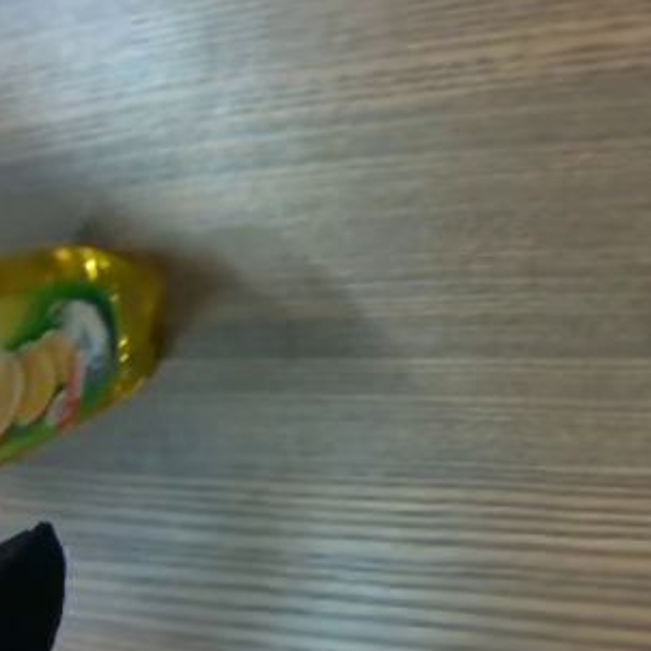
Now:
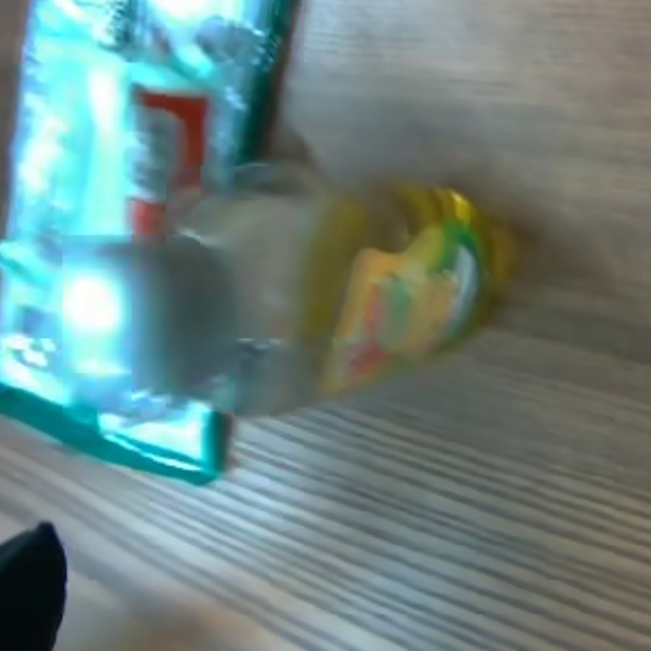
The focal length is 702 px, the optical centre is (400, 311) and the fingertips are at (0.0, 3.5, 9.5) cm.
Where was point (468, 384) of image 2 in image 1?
[165, 417]
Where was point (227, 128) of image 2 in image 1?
out of view
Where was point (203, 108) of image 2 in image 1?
out of view
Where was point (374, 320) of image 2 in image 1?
out of view
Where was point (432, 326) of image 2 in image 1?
[56, 387]
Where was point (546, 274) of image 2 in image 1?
[194, 295]
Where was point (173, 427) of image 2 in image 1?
out of view
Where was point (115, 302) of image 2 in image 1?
out of view
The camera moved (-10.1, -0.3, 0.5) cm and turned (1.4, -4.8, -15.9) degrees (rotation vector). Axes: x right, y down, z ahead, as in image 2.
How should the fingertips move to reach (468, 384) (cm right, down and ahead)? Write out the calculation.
In image 1: (165, 417)
Lens distortion: small
Corrected for the turn = (165, 417) rotated by (-1.4, 4.8, 15.9) degrees = (206, 372)
Shift in x = 206 − 468 = -262 px
Pixels from centre = 206 − 400 = -194 px
Depth = (focal length × move right − pixels from centre × move ahead) / shift = (702 × (-10.1) − (-194) × 0.5) / (-262) = (-7090.2 − (-97)) / (-262) = -6993.2 / (-262) = 26.7 cm
Right of the camera = (x − centre x) × depth / focal length = (468 − 400) × 26.7 / 702 = 2.6 cm
Down from the camera = (y − centre y) × depth / focal length = (384 − 311) × 26.7 / 702 = 2.8 cm
From the fingertips = (right, down, depth) − fingertips = (2.6, 2.8, 26.7) − (0.0, 3.5, 9.5) = (2.6, -0.7, 17.2) cm
Would closing now pinch that exact spot? no
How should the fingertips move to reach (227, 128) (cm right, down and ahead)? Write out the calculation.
In image 1: out of view, so can't triangulate
Estimated depth ≈ 27.8 cm
Right of the camera = (x − centre x) × depth / focal length = (227 − 400) × 27.8 / 702 = -6.9 cm
Down from the camera = (y − centre y) × depth / focal length = (128 − 311) × 27.8 / 702 = -7.2 cm
From the fingertips = (right, down, depth) − fingertips = (-6.9, -7.2, 27.8) − (0.0, 3.5, 9.5) = (-6.9, -10.7, 18.3) cm
Would closing now pinch that exact spot? no
